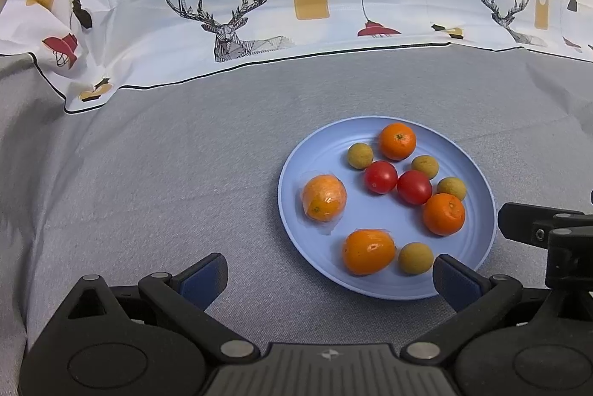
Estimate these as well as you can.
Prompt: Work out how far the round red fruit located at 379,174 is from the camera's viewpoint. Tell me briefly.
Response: The camera is 29.1 cm from the round red fruit located at 379,174.

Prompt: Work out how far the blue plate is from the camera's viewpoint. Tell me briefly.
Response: The camera is 31.9 cm from the blue plate.

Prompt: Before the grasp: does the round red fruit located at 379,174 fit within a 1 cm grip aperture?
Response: nope

